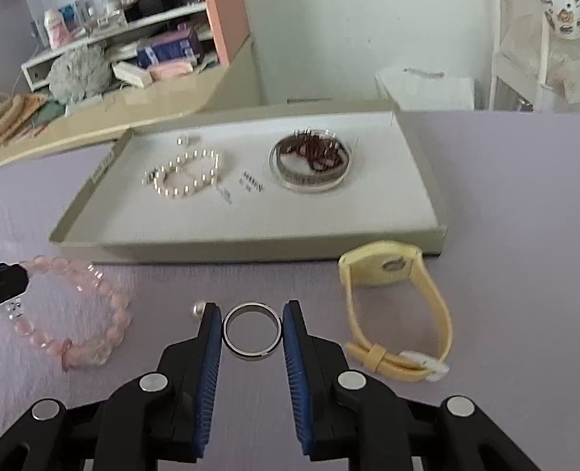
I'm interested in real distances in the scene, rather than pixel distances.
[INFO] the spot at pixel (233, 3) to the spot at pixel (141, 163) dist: 47.6 cm
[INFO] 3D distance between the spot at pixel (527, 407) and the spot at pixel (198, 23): 71.9 cm
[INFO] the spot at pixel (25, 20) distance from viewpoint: 64.3 cm
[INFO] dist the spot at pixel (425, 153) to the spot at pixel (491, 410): 23.1 cm
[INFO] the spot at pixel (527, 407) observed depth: 14.7 cm
